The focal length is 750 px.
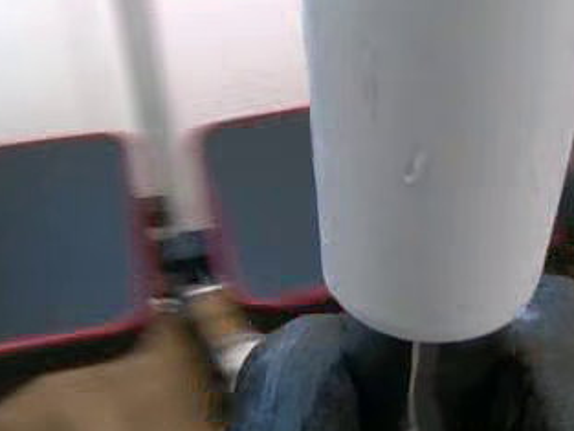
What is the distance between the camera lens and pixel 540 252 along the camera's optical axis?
0.239 feet

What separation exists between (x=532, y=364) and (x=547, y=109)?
0.088 feet

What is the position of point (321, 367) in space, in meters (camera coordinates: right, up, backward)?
(0.004, -0.016, -0.080)

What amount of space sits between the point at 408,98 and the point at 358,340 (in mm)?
31

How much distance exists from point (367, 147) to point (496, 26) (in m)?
0.01

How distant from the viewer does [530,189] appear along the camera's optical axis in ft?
0.21

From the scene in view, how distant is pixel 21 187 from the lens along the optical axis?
826mm

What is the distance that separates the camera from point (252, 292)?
66.9 centimetres

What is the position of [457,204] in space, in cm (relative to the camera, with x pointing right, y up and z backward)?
(1.5, 0.1, -6.4)

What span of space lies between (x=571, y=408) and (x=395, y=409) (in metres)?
0.02

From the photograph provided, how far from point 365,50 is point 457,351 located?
0.03m

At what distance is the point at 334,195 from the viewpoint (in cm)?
7.1

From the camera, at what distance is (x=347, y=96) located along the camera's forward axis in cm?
6.4

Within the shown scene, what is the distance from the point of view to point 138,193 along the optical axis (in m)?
0.83

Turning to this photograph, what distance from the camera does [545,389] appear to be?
0.07 m

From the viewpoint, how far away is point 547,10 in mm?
57

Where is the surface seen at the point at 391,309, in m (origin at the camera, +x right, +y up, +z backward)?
(0.010, -0.009, -0.072)
